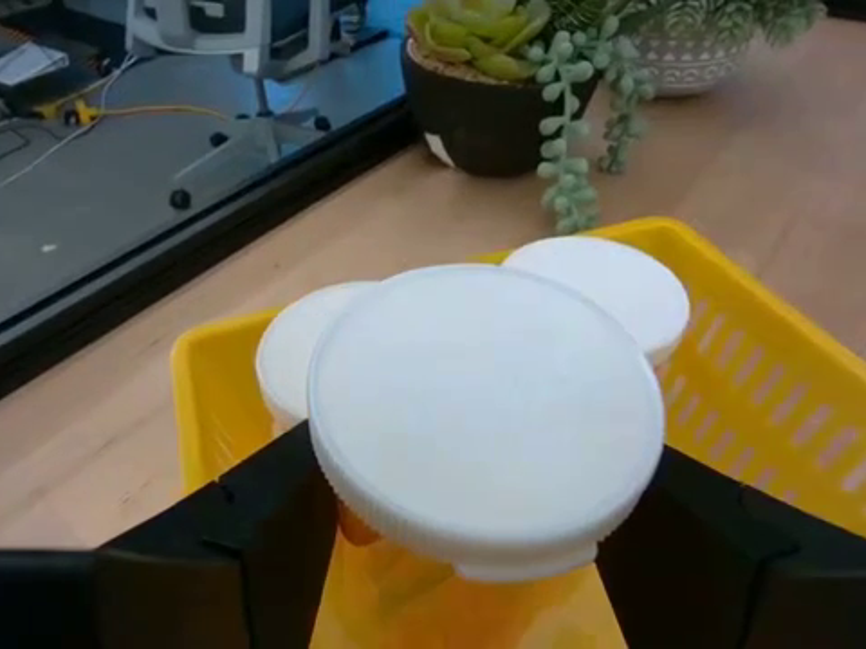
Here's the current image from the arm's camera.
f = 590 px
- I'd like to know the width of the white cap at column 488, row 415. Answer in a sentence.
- To grasp the white cap at column 488, row 415, the gripper must open about 4.2 centimeters.
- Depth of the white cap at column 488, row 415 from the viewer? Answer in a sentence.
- The estimated depth of the white cap at column 488, row 415 from the camera is 6.8 centimeters.
